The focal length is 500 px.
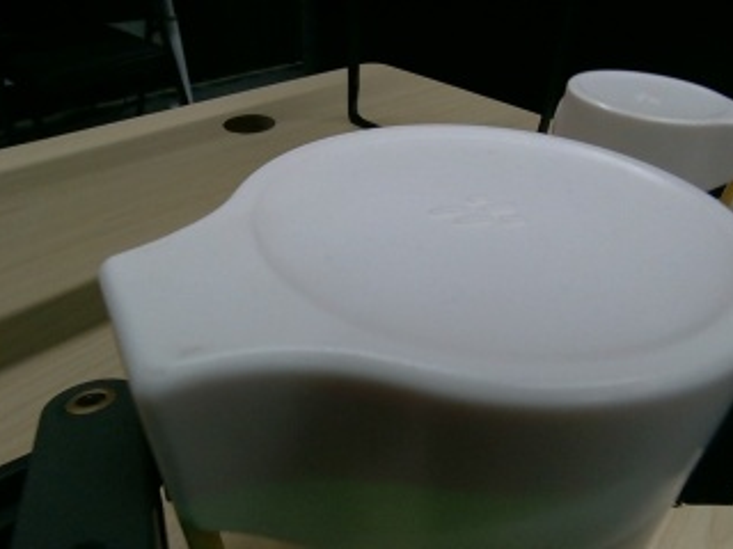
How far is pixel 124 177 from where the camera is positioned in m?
0.357

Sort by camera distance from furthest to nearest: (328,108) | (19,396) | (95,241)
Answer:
(328,108) > (95,241) > (19,396)

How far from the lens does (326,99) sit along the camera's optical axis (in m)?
0.508

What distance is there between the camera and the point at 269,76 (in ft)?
8.864

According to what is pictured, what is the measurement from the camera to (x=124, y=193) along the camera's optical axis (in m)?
0.339

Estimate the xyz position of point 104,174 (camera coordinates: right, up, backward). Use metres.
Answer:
(-0.185, 0.070, -0.358)

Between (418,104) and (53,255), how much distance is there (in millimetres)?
358

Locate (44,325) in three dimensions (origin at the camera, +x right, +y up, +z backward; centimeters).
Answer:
(-15.0, -2.4, -23.7)

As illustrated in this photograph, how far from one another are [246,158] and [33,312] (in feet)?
0.628

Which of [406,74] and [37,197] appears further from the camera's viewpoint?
[406,74]

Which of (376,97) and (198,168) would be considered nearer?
(198,168)

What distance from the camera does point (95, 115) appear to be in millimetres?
2096

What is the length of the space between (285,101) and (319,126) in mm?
72

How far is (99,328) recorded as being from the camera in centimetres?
23.8

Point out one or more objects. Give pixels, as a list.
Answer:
- white lid (660, 120)

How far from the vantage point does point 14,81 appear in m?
1.473

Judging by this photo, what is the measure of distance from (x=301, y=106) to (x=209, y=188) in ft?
0.594

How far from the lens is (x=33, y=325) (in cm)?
23.7
